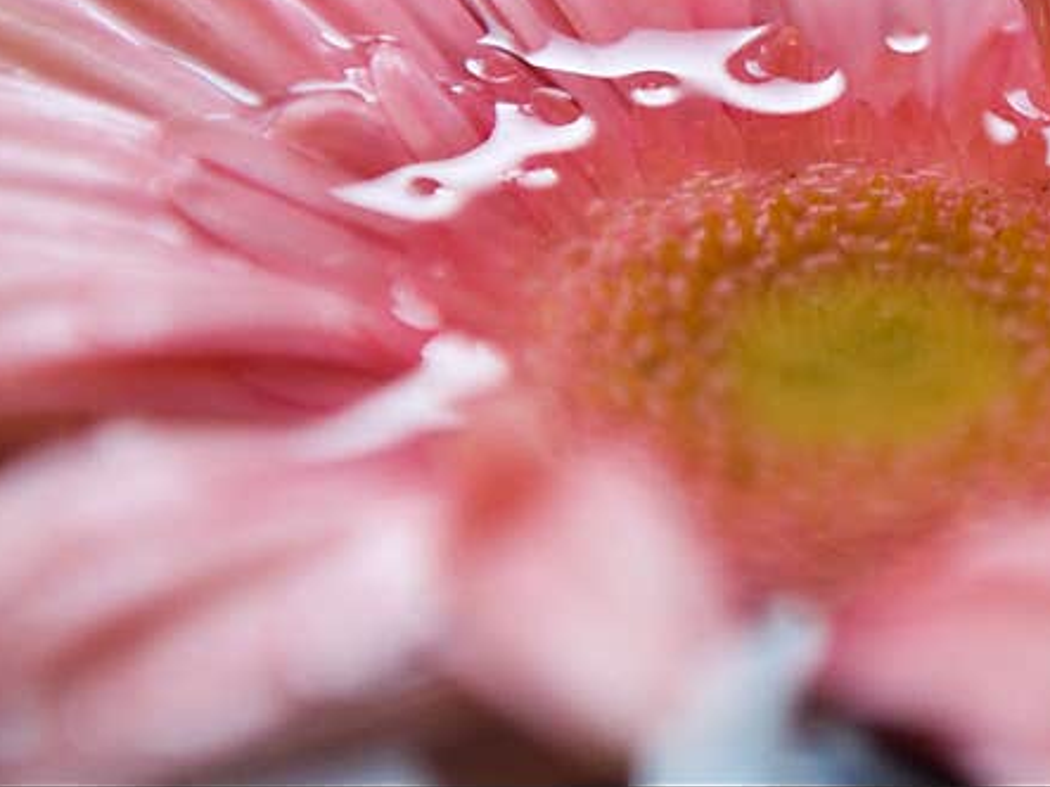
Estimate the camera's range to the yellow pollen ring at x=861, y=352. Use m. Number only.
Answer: 0.154
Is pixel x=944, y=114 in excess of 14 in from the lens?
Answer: no
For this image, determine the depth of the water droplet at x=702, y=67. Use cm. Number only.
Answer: 16.1
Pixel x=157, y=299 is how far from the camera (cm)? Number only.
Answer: 14.3
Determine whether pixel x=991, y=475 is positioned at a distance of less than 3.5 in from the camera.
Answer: no
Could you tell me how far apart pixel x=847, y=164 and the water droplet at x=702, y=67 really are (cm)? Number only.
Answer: 0.7
